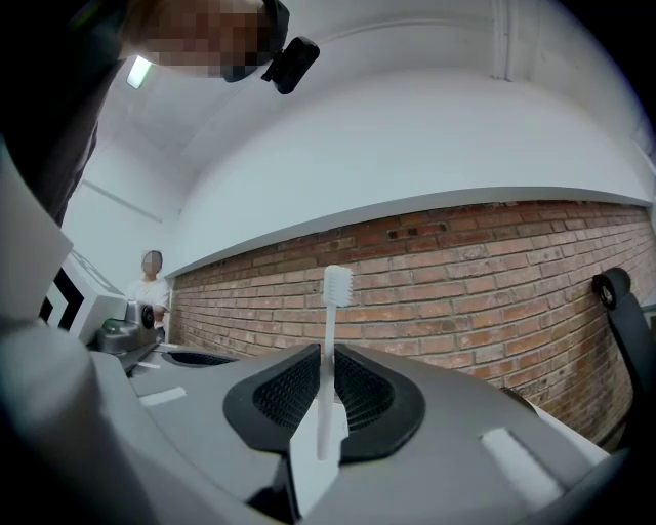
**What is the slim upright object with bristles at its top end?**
It is a toothbrush.

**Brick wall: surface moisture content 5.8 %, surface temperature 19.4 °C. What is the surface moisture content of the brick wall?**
The brick wall's surface moisture content is 5.8 %.

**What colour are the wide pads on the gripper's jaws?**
Black.

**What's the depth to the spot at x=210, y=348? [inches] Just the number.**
31.0

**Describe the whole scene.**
This is a wide, fisheye view of an indoor room, with a gripper in the foreground holding a slim white item upright. Behind it are a brick wall and a large white surface above. A person with a blurred face leans in at the top left, and another figure is in the background on the left.

